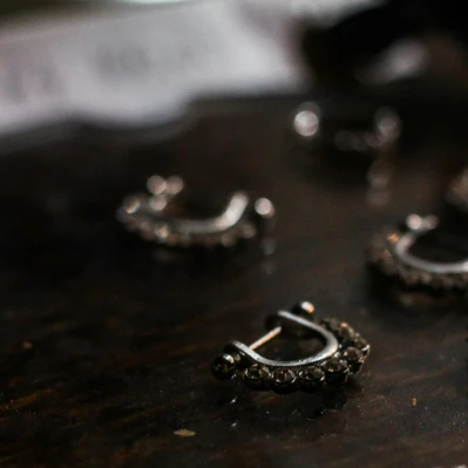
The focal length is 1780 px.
Operator: What is the length of the silver hoop earring at (297, 370) at its widest or tallest, whichever is longer? Tell me briefly.
Robot: I'd say 0.6 inches.
Operator: What depth would a depth sensor at the camera report for the silver hoop earring at (297, 370)? Tell me briefly.
Robot: I'd estimate 7.0 inches.
